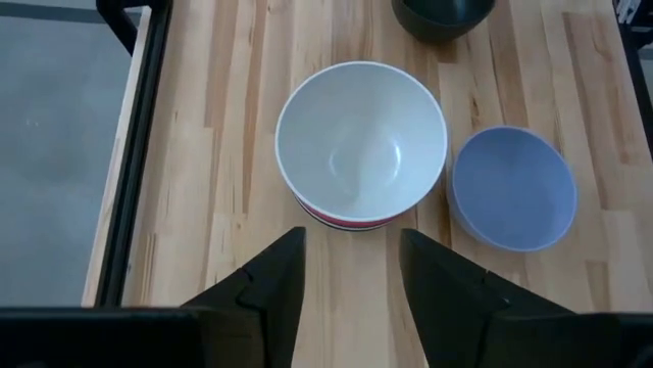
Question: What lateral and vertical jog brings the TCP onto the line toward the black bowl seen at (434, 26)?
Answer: 0.129 m right, then 0.107 m up

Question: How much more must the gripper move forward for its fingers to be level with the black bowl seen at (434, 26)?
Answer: about 0.390 m

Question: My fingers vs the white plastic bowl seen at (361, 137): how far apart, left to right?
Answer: 0.023 m right

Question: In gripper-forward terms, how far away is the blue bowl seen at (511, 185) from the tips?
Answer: about 0.312 m

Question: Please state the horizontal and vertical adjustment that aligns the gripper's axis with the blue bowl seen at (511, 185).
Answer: 0.230 m right, then 0.091 m down

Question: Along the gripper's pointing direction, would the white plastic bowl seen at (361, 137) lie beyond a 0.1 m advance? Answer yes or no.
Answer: yes

